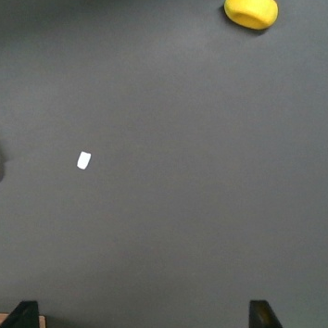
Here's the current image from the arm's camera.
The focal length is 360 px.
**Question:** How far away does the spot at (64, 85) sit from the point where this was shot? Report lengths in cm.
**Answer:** 62.4

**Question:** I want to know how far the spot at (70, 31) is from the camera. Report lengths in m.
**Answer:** 0.614

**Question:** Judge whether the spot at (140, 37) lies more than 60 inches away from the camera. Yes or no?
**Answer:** no

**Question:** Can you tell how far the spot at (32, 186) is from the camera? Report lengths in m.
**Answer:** 0.644

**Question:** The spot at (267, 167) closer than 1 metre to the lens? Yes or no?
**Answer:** yes

